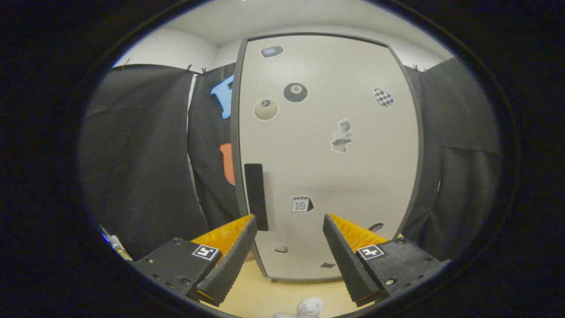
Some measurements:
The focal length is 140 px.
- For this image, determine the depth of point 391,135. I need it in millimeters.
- 214 mm.
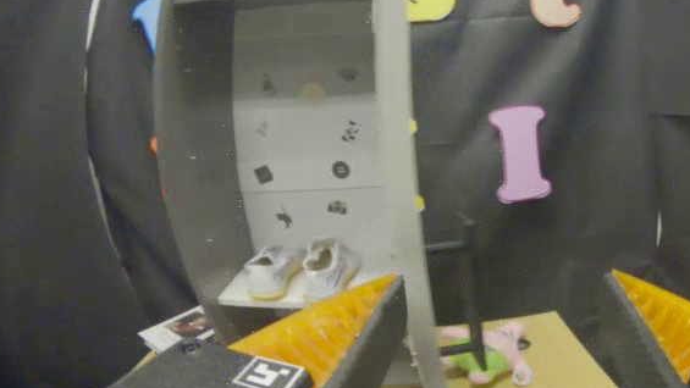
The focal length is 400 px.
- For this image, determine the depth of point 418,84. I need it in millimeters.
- 979 mm.
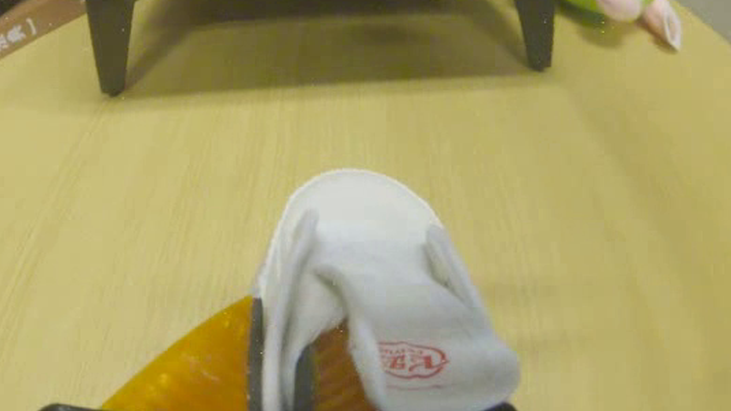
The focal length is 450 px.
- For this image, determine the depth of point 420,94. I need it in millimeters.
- 302 mm.
